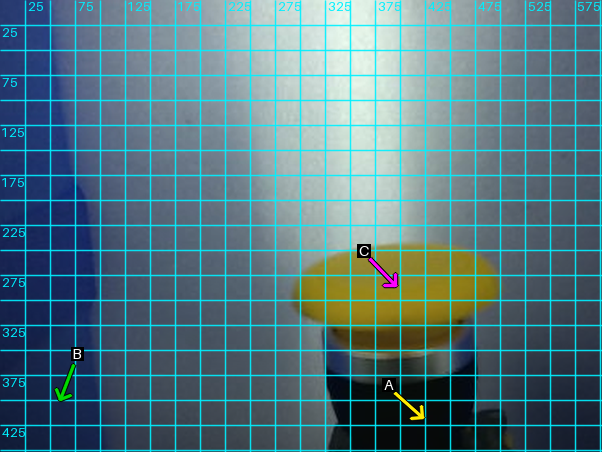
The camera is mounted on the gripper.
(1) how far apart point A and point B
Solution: ~12.7 centimeters
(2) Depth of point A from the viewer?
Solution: ~14.1 centimeters
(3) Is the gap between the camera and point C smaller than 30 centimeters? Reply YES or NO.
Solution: YES
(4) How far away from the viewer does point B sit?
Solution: ~22.6 centimeters
